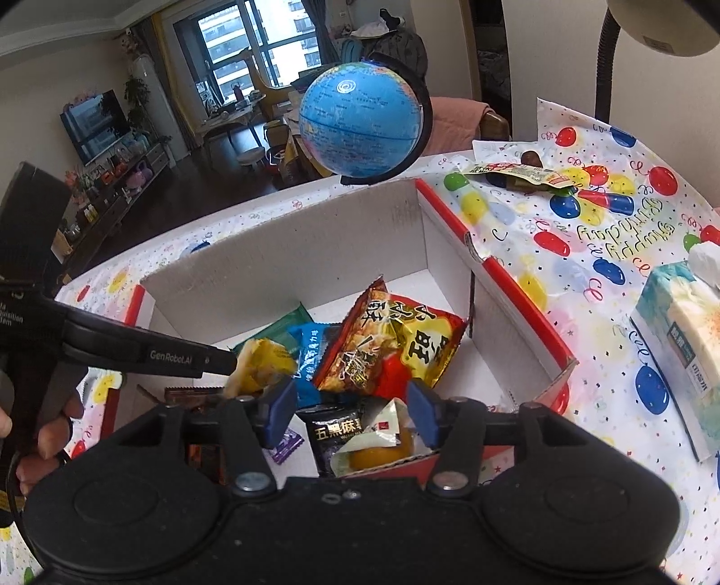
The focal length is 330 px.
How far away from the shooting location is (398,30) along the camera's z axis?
142.3 cm

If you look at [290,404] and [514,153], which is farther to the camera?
[514,153]

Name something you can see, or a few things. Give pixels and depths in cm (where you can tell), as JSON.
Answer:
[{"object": "clear-wrapped yellow treat", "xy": [378, 450]}, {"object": "balloon tablecloth", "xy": [608, 234], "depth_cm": 31.0}, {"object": "tissue pack", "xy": [680, 342]}, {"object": "flat green snack packet", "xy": [518, 173], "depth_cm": 38.5}, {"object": "blue globe", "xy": [360, 122], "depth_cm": 28.5}, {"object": "black packet", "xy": [335, 434], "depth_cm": 21.3}]

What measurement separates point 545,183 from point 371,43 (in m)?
1.87

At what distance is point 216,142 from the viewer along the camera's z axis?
3718 millimetres

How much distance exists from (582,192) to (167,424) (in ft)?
1.59

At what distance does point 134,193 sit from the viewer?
2905 millimetres

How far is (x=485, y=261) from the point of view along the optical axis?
7.59 inches

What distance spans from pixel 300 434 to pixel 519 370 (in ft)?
0.56

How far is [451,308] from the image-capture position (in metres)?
0.30

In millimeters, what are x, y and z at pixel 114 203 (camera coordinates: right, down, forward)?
(-2324, -1011, 2556)

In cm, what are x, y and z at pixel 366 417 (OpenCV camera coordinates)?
(0.9, 7.5, 22.0)

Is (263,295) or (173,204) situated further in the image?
(173,204)

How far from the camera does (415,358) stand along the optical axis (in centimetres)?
21.2

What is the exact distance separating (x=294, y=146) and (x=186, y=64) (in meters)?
3.35

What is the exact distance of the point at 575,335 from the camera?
23.8 centimetres

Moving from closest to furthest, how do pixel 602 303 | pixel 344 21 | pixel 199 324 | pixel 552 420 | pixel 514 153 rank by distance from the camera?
pixel 552 420, pixel 602 303, pixel 199 324, pixel 514 153, pixel 344 21

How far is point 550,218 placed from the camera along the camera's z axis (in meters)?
0.35
